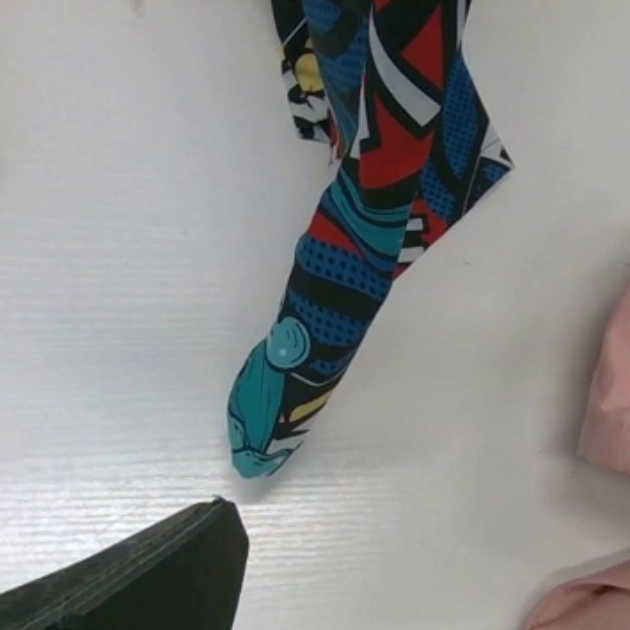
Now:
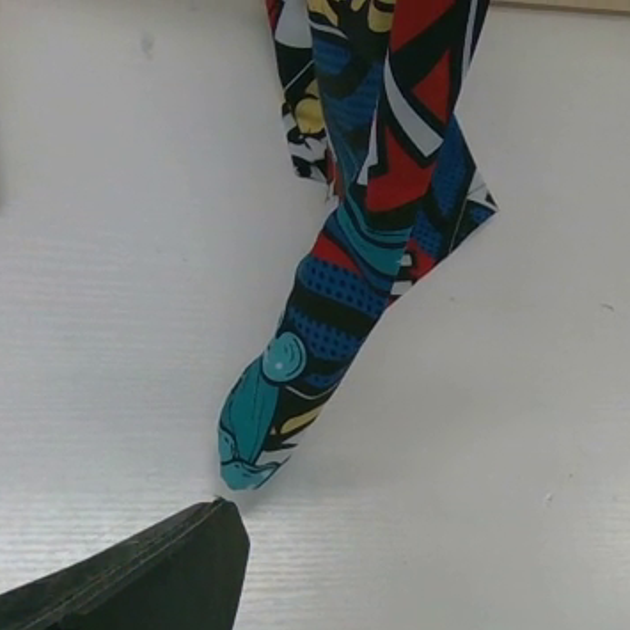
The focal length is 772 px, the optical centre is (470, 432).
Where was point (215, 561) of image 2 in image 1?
on the gripper
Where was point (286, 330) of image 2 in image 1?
[288, 315]
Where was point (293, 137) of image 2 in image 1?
[294, 96]
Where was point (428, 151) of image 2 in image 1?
[425, 120]
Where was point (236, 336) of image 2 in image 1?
[244, 312]
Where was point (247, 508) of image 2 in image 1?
[258, 496]
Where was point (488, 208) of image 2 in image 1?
[503, 165]
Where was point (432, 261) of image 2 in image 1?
[444, 224]
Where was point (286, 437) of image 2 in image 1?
[296, 424]
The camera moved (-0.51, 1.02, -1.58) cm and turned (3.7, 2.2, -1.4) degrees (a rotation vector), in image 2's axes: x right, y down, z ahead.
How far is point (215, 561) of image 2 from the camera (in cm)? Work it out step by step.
Match in image 1: it moves with the camera, so can't triangulate
Depth by eye ~ 13.4 cm
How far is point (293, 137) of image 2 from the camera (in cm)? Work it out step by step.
Match in image 1: (294, 96)
Lens distortion: small
Without the rotation = (294, 96) rotated by (-3.7, -2.2, 1.4) degrees = (275, 147)
Disparity in x = 275 - 293 = -18 px
Pixels from centre = 275 - 470 = -195 px
Depth = (focal length * move right - pixels from centre * move ahead) / disparity = (772 * (-0.51) - (-195) * (-1.58)) / (-18) = (-393.72 - 308.1) / (-18) = -701.82 / (-18) = 39.0 cm
